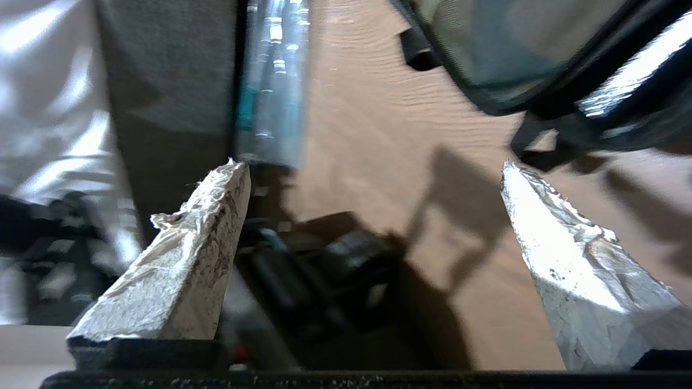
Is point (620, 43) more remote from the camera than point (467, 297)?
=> No.
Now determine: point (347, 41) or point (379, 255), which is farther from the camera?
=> point (347, 41)
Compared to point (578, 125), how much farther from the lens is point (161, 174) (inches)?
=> 19.6
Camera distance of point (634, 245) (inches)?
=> 12.4
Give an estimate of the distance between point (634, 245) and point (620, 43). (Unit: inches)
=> 8.8
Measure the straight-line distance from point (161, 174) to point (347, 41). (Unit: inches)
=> 17.6
